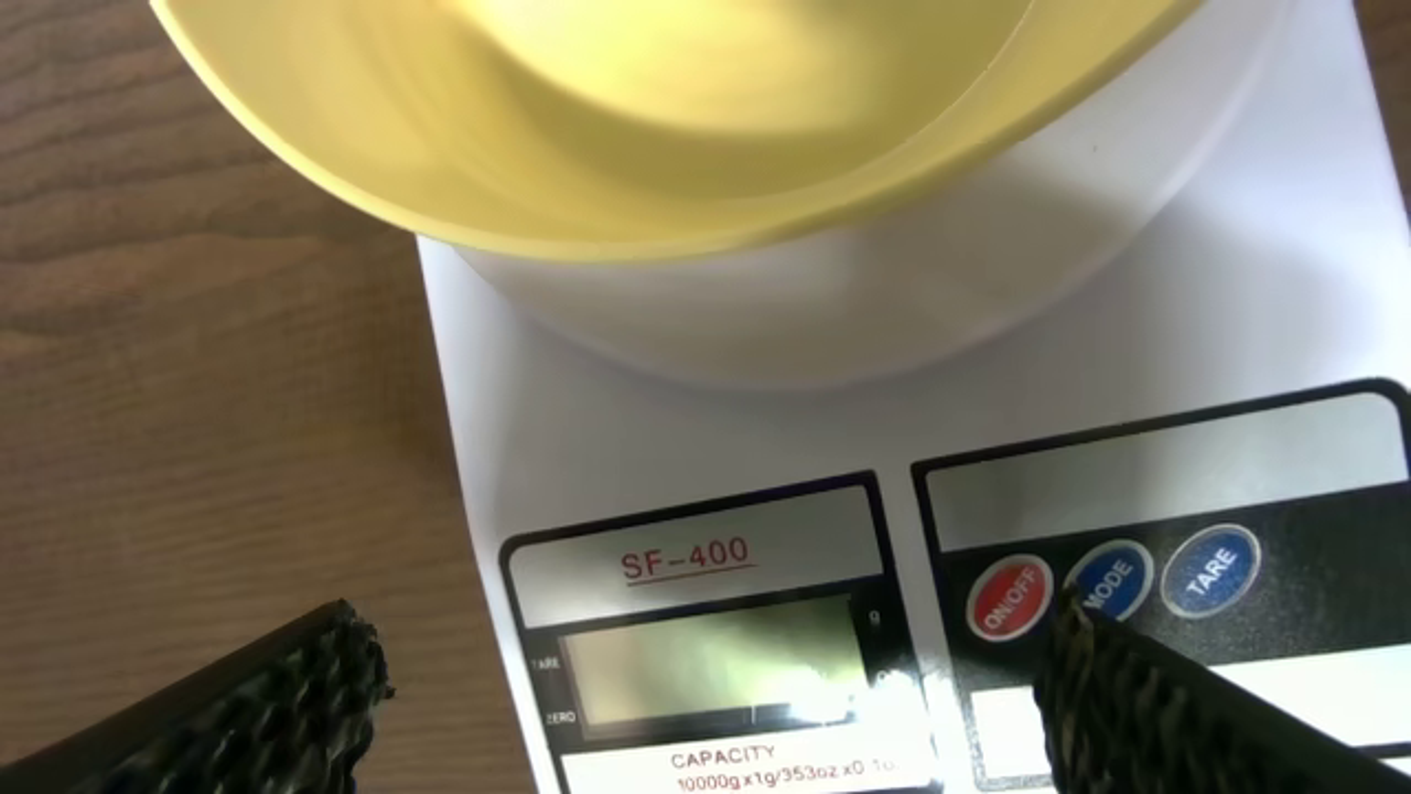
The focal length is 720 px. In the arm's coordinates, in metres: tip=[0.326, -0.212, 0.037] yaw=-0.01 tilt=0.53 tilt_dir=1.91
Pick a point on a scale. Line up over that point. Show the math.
Scale: at (781, 559)
Where the gripper would land: (735, 605)
Offset right in the image: about 0.008 m
Offset up in the image: about 0.009 m
Image right, in the arm's axes = (cos(yaw), sin(yaw)) = (cos(-0.01), sin(-0.01)) = (1.000, -0.010)
Image up, in the arm's axes = (-sin(yaw), cos(yaw)) = (0.010, 1.000)
Move = offset right * image right + offset up * image up = 0.008 * (1.000, -0.010) + 0.009 * (0.010, 1.000) = (0.008, 0.009) m
New position = tip + move = (0.326, -0.212) + (0.008, 0.009) = (0.334, -0.203) m
Length of the move = sqrt(0.008^2 + 0.009^2) = 0.012 m
Already lined up (within 0.02 m)? 0.012 < 0.02, so yes
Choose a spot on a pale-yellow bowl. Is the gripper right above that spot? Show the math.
Pale-yellow bowl: at (576, 131)
Where the gripper would land: (735, 605)
Offset right in the image: about -0.020 m
Offset up in the image: about 0.074 m
Image right, in the arm's axes = (cos(yaw), sin(yaw)) = (cos(-0.01), sin(-0.01)) = (1.000, -0.010)
Image up, in the arm's axes = (-sin(yaw), cos(yaw)) = (0.010, 1.000)
Move = offset right * image right + offset up * image up = -0.020 * (1.000, -0.010) + 0.074 * (0.010, 1.000) = (-0.019, 0.074) m
New position = tip + move = (0.326, -0.212) + (-0.019, 0.074) = (0.307, -0.138) m
Length of the move = sqrt((-0.019)^2 + 0.074^2) = 0.076 m
Lined up (within 0.02 m)? 0.076 >= 0.02, so no
